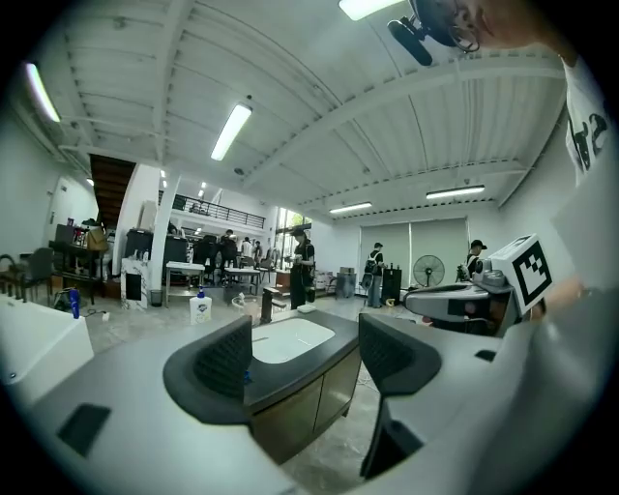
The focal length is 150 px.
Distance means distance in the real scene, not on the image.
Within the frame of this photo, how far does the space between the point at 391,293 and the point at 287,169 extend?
4.450 m

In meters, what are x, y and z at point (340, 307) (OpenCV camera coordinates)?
(0.869, 1.677, 3.668)

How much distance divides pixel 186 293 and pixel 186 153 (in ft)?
9.579

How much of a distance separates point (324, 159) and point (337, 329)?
2.788 meters

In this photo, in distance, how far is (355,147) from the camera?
2.154 metres

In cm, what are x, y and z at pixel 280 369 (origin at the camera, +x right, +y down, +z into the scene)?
(-9.7, 43.3, 41.2)

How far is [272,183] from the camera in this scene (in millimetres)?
3659

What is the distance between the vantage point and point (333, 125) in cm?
156.3

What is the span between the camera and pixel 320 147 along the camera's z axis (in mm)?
2259

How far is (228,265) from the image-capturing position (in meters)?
3.394

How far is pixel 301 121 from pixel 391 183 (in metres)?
2.293

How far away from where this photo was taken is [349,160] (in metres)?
2.523

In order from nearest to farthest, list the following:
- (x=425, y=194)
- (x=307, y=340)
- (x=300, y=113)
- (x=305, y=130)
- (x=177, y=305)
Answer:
1. (x=307, y=340)
2. (x=300, y=113)
3. (x=305, y=130)
4. (x=177, y=305)
5. (x=425, y=194)

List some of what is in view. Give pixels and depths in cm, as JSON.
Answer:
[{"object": "basin", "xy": [291, 339], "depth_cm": 63.1}]

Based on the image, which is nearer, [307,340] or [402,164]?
[307,340]

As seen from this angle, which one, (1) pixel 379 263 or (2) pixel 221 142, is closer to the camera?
(2) pixel 221 142

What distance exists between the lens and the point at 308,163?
2757mm

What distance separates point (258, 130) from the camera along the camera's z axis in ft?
6.274
